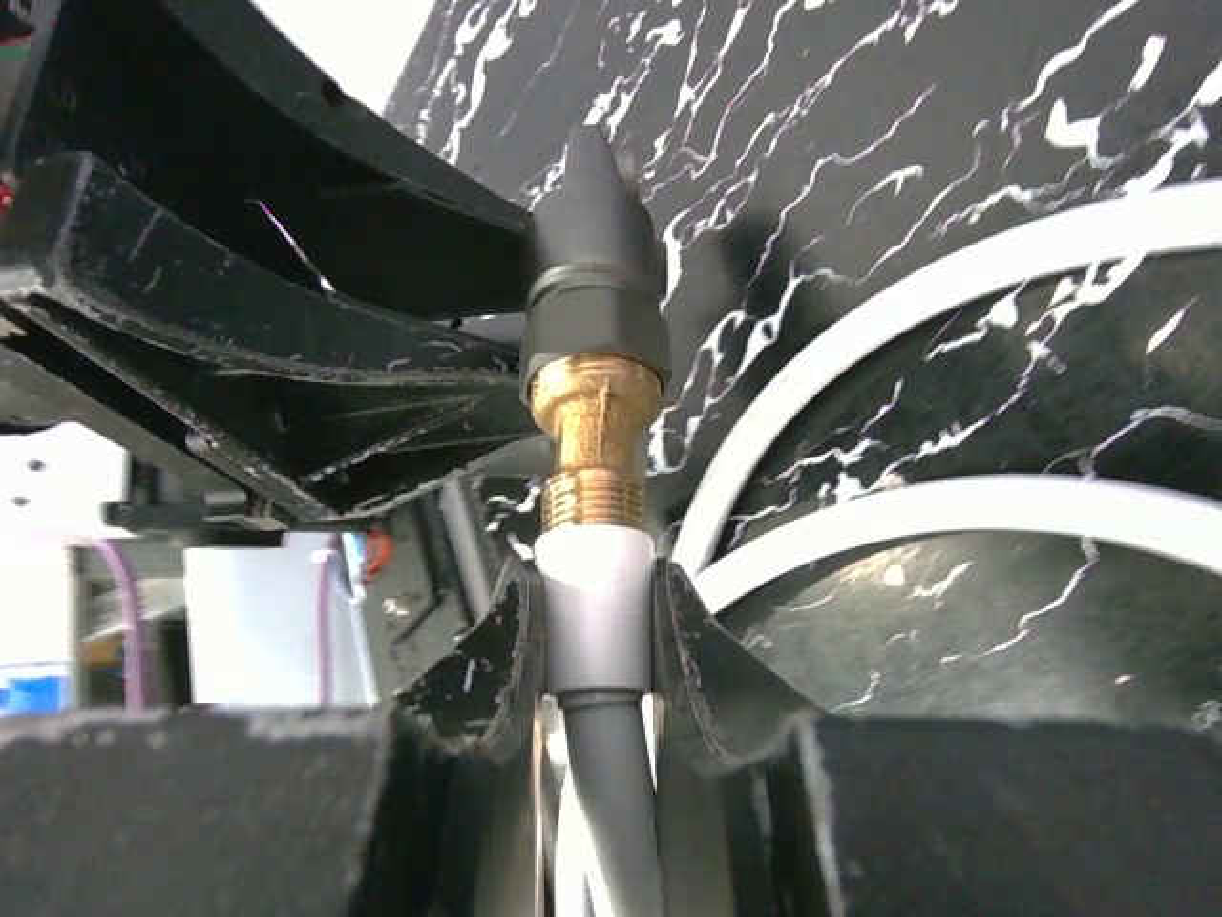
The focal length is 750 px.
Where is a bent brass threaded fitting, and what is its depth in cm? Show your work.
Pixel: (596, 405)
Opposite edges: (593, 355), (600, 521)
Span in the image = sqrt((600 - 593)^2 + (521 - 355)^2) = 166 px
Real span: about 3.1 cm
Depth = focal length * real span / span in the image = 750 * 3.1 / 166 = 14.0 cm
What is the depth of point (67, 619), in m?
2.174
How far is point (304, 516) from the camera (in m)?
0.183
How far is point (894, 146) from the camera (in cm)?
23.7
